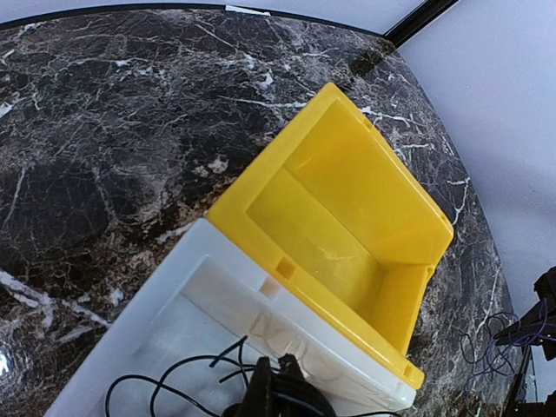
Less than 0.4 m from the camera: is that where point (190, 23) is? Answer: yes
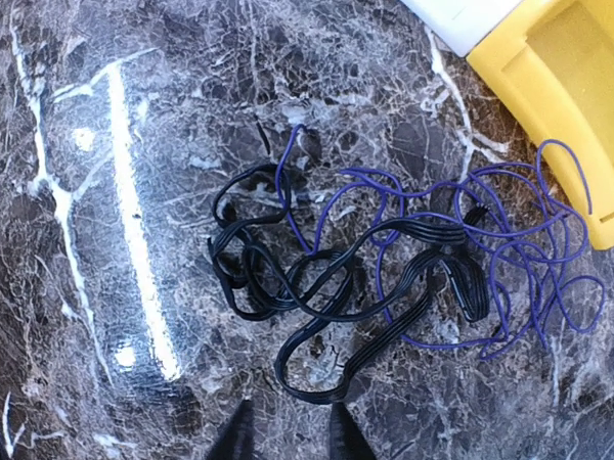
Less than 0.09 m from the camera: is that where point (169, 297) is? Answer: no
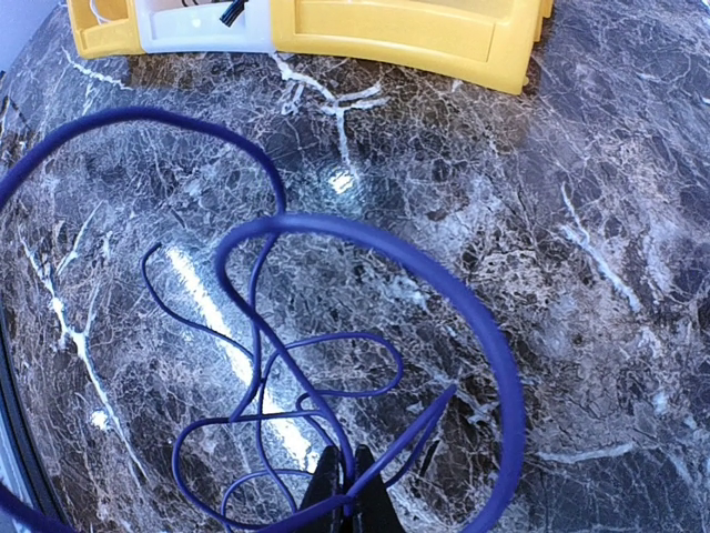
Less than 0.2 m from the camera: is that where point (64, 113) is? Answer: no
